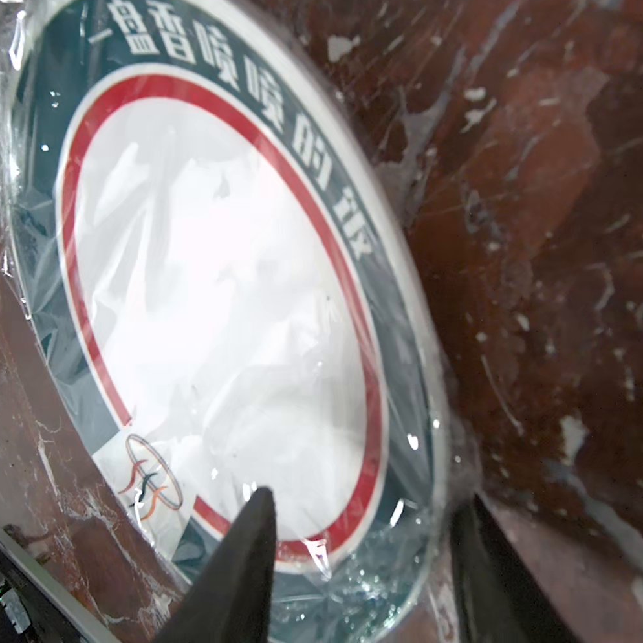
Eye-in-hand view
Q: how should u move the fingers to reach the plate at pixel [221, 285] (side, height, depth)
In cm, please. Digits only. Count left and down and forward as positive.
A: 4.0, -2.7, 4.3
